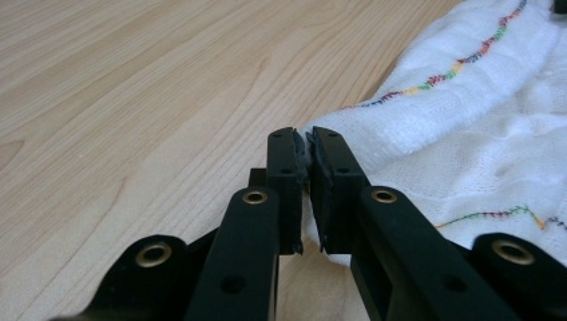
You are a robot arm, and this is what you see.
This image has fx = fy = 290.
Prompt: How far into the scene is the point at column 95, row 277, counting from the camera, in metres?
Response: Around 0.121 m

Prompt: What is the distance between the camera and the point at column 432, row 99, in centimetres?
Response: Around 15.4 cm

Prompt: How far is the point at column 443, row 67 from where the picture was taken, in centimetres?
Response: Around 16.8 cm

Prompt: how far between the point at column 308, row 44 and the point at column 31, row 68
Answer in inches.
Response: Around 7.1 in

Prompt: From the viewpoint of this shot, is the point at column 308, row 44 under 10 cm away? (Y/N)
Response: N

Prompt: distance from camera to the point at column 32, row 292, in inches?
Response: Around 4.6 in

